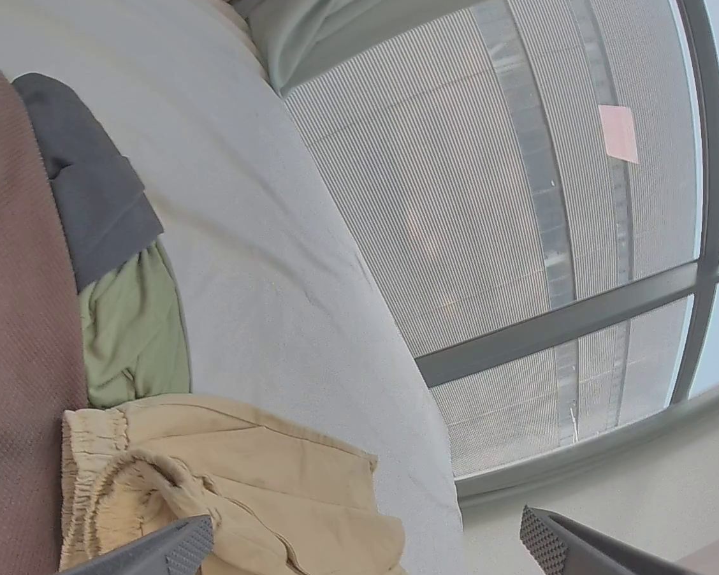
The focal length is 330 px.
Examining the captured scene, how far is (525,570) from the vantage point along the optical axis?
51.85 inches

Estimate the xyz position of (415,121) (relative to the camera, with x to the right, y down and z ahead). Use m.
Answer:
(0.182, -0.552, 1.054)

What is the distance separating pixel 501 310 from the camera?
1432 mm

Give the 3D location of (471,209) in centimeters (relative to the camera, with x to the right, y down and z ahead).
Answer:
(41.3, -30.0, 120.9)

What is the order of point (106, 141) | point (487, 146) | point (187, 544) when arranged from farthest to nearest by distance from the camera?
point (487, 146)
point (106, 141)
point (187, 544)

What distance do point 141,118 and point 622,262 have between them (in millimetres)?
1737

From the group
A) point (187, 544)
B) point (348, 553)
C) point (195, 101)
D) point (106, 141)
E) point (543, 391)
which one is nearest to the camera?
point (187, 544)

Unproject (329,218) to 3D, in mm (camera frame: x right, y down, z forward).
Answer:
(-81, -193, 922)

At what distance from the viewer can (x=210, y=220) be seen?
14.06 inches

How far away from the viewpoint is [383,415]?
68.3cm

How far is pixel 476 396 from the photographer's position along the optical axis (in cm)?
156.2

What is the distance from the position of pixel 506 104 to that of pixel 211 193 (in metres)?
1.06

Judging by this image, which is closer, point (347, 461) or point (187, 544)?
point (187, 544)

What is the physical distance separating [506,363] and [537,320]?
0.817ft

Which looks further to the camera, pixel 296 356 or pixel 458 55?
pixel 458 55

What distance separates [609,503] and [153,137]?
2.45m

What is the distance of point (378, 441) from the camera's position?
593mm

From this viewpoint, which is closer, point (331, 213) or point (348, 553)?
point (348, 553)

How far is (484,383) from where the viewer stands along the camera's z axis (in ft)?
4.99

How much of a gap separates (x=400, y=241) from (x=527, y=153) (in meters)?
0.57

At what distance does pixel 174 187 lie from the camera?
31.1 centimetres

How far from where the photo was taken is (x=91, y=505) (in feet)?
0.32

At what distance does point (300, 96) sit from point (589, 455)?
2.31 meters
